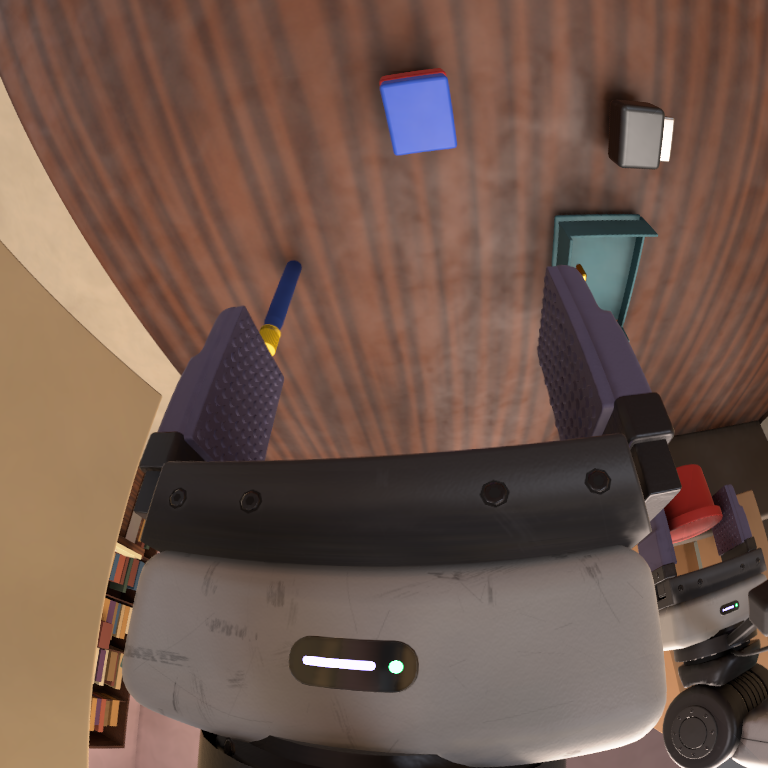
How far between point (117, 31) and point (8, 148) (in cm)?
140.2

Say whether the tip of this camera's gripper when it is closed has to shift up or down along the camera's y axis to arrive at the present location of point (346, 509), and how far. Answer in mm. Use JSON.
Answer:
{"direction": "down", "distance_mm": 40}

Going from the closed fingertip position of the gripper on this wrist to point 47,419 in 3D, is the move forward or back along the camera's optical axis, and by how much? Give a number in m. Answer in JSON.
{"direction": "forward", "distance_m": 0.074}

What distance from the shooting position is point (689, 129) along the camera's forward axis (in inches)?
9.91

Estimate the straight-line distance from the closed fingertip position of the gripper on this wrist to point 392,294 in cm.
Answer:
32.8

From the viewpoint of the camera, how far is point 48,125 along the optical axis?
25.6 centimetres

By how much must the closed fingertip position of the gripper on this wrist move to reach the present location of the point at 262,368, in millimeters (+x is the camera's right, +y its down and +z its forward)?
(-46, 13, 3)

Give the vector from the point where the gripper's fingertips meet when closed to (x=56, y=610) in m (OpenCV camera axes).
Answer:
(-0.209, 0.160, 0.029)

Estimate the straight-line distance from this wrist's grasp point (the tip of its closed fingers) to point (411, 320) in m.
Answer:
0.353

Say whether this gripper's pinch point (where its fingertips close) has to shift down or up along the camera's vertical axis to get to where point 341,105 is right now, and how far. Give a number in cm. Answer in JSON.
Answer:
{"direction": "up", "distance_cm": 22.2}

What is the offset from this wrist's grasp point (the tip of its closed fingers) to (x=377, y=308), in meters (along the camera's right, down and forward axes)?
(-0.012, -0.070, 0.335)

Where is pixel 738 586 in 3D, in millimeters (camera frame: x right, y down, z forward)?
(257, 147, 180)

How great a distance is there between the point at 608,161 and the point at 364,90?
0.237 metres

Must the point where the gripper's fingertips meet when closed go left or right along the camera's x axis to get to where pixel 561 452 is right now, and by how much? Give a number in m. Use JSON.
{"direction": "right", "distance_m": 0.026}

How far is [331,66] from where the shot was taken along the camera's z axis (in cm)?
25.6

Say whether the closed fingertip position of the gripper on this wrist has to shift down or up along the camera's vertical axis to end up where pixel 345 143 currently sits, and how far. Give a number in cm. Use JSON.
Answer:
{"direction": "up", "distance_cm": 19.8}

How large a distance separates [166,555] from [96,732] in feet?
15.500

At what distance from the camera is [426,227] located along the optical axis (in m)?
0.379

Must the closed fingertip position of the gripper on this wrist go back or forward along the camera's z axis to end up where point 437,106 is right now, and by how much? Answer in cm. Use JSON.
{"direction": "forward", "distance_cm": 9.9}

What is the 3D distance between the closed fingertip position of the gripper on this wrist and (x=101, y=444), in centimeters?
25.1
